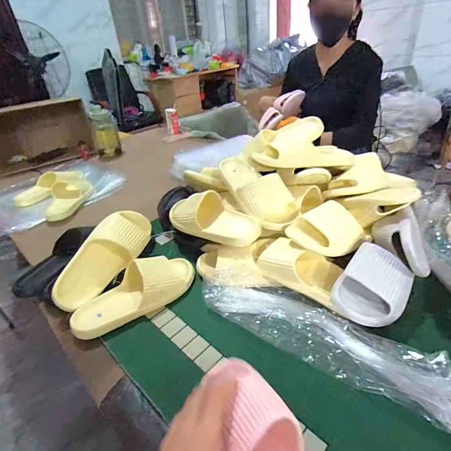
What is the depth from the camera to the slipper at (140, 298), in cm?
59.4
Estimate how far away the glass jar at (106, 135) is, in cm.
135.4
